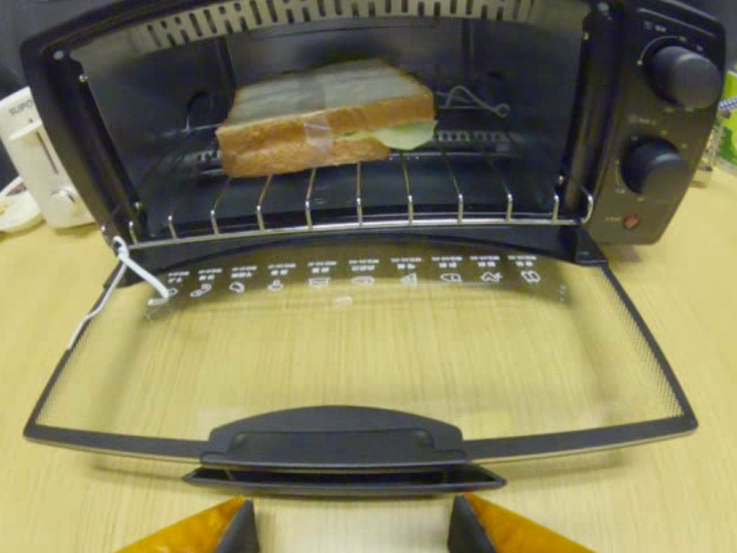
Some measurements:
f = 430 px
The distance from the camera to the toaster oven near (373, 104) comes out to 195 mm.
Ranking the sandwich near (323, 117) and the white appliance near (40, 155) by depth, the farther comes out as the white appliance.
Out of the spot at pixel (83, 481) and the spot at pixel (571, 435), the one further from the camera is the spot at pixel (83, 481).
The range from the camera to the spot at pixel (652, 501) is 127 mm.
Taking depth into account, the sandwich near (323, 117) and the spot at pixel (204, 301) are 137 mm apart.
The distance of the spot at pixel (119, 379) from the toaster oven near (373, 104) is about 209 mm.
